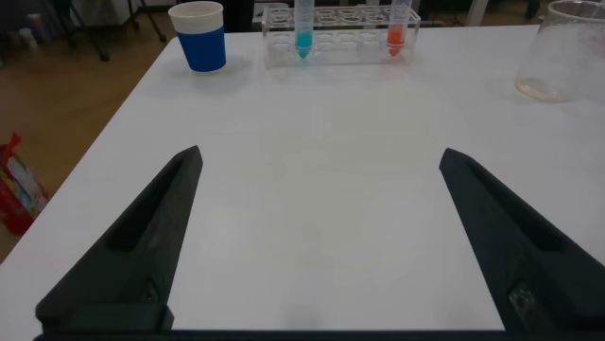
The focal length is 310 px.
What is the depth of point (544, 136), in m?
0.359
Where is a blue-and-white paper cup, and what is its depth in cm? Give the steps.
Pixel: (196, 17)
Endpoints: (178, 38), (223, 35)
Apparent span = sqrt((223 - 178)^2 + (38 - 35)^2) = 45 px
Actual span ≈ 6.4 cm
Distance = focal length * actual span / apparent span = 310 * 6.4 / 45 = 44.1 cm
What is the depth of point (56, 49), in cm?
241.9
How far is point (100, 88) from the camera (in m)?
1.950
